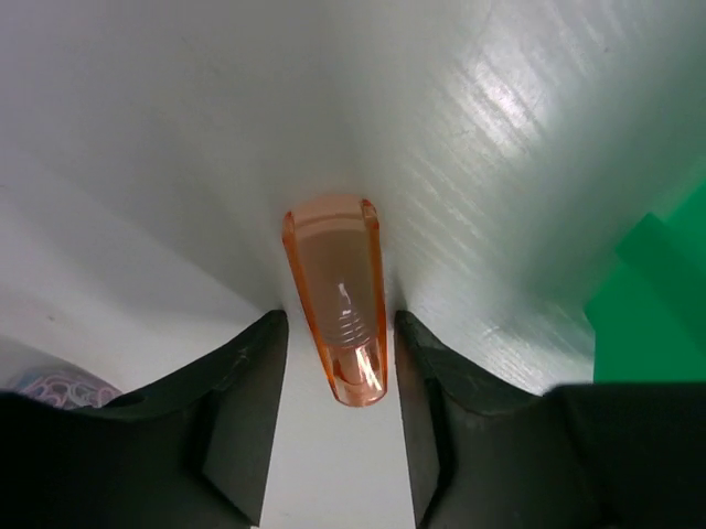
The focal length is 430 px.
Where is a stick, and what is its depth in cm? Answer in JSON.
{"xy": [334, 298], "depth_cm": 12.7}
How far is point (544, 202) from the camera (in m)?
0.12
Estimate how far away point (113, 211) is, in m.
0.12
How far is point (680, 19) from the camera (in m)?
0.10
